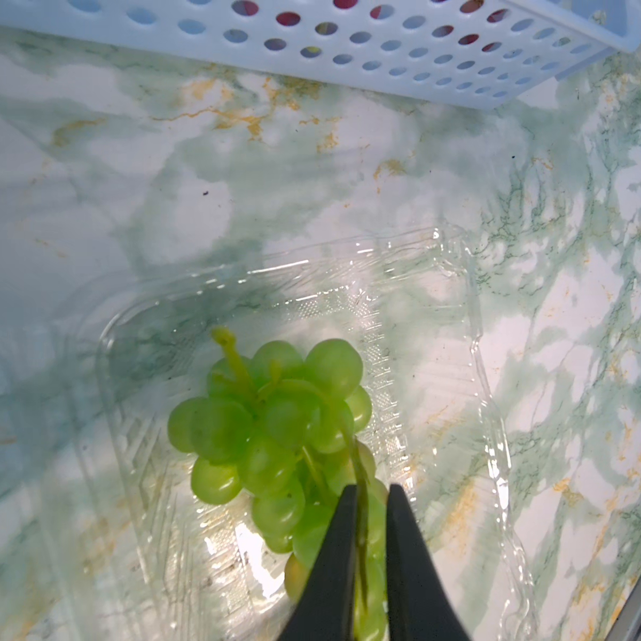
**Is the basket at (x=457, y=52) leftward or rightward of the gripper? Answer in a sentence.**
With respect to the fingers, the basket at (x=457, y=52) is located on the right.

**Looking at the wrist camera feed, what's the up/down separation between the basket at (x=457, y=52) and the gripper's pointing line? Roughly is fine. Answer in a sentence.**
Measured in the wrist cam image, the basket at (x=457, y=52)'s vertical distance from the end effector's aim line is 4 inches up.

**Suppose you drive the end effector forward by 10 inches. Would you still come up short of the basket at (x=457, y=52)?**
Nope.

